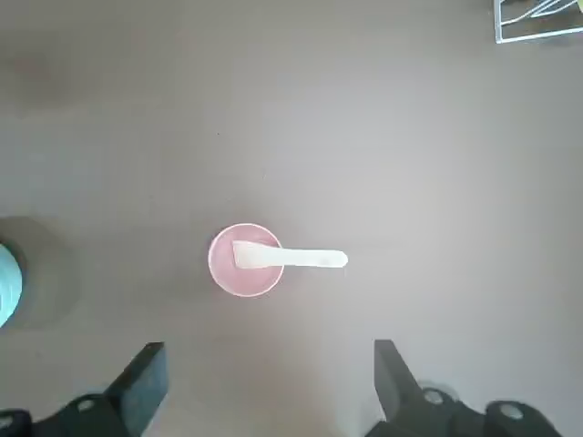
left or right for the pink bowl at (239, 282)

left

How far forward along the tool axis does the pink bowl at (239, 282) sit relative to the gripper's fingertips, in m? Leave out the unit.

0.42

